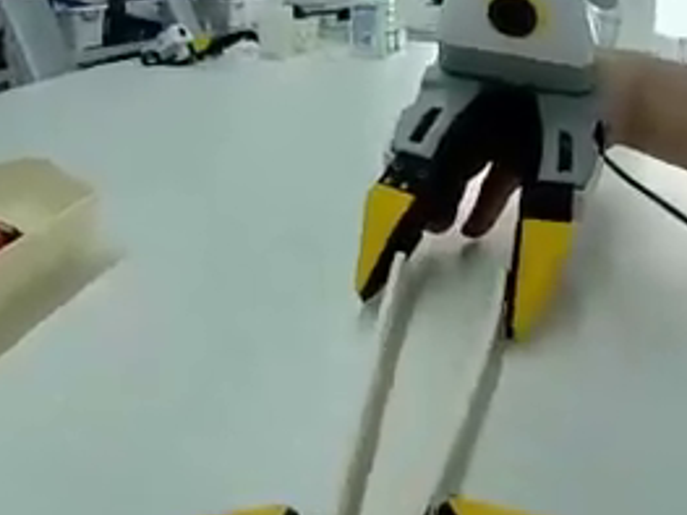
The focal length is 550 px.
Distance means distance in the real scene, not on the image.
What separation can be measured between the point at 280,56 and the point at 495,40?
101.3 cm

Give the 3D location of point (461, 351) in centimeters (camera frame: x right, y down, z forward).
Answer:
(4.3, 3.4, 19.6)

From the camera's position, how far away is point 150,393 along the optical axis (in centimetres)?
17.3

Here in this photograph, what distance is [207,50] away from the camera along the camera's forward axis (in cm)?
109.6

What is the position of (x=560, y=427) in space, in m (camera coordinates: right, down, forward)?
(0.068, 0.053, 0.158)

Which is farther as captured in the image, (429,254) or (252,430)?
(429,254)

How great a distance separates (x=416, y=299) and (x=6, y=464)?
16.9 centimetres

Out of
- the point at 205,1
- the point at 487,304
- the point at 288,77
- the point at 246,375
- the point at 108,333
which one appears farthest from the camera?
the point at 205,1

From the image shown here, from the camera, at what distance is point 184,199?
0.34m

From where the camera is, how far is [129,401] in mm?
168

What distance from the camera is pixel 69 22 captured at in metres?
2.45

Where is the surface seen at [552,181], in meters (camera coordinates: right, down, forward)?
(0.088, -0.032, 0.219)

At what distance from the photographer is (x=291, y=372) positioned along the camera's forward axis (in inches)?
7.29

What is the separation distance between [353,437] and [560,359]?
0.09 metres

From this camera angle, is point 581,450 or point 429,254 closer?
point 581,450

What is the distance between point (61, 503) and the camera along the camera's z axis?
0.13 metres

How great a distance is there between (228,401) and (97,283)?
4.27 inches

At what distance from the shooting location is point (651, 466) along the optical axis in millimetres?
139

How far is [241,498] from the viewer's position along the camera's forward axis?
0.14 metres

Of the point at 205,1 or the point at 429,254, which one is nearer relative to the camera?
the point at 429,254

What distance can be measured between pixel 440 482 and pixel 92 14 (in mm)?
3138

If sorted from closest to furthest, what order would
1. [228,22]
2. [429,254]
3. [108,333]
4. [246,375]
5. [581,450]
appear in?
[581,450] → [246,375] → [108,333] → [429,254] → [228,22]

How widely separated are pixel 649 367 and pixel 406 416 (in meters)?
0.10
